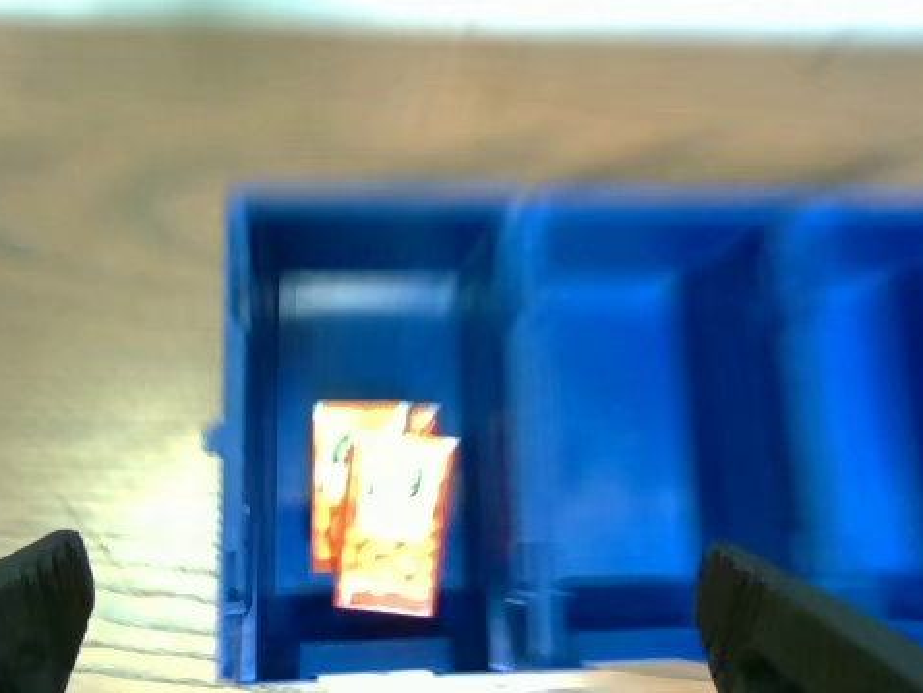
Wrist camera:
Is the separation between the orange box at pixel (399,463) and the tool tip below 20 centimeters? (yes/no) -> Yes.
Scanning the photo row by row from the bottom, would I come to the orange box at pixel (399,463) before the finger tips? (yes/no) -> No.
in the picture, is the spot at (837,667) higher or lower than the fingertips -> Lower.
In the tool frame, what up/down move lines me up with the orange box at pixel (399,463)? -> Down 6.6 centimeters.
